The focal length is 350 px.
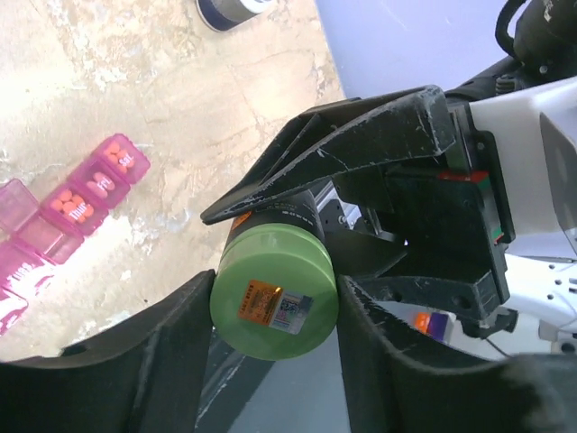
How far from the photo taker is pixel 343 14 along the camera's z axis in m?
0.579

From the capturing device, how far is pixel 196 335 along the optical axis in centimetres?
10.3

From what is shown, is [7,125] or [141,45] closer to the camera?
[7,125]

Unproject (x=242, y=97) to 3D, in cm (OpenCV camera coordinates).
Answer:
(-6.4, -14.9, 42.9)

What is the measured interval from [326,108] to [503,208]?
0.090m

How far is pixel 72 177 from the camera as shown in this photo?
0.271 m

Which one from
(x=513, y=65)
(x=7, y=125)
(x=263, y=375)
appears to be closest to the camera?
(x=513, y=65)

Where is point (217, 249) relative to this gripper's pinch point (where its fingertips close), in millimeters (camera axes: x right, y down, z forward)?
(-80, 10, 255)

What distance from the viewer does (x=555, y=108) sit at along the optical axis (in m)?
0.107

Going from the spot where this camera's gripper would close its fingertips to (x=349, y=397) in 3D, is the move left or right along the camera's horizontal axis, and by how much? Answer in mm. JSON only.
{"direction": "right", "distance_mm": 23}

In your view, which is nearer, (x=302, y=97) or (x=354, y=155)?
(x=354, y=155)

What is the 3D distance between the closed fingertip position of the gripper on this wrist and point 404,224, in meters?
0.072

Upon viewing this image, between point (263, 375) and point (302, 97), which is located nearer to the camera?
point (263, 375)

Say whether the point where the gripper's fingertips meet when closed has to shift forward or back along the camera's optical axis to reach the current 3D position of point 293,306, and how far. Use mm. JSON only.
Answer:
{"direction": "back", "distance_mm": 20}

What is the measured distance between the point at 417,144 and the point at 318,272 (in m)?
0.056

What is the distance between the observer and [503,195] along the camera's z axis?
134 millimetres

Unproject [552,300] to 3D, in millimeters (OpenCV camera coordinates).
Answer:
(270, 85, 364)

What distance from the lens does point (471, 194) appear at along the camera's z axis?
0.435 ft

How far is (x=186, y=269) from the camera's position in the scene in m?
0.371

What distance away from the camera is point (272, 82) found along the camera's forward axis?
0.472 meters

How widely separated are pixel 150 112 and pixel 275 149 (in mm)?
206

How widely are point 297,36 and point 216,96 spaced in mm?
193

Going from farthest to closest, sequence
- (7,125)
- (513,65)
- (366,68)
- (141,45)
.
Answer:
(366,68) → (141,45) → (7,125) → (513,65)

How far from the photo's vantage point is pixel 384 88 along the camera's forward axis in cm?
61.5

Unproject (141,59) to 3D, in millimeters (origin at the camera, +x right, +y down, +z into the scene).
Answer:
(-145, -152, 332)

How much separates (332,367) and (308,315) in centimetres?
48.6

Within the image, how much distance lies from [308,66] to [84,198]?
386mm
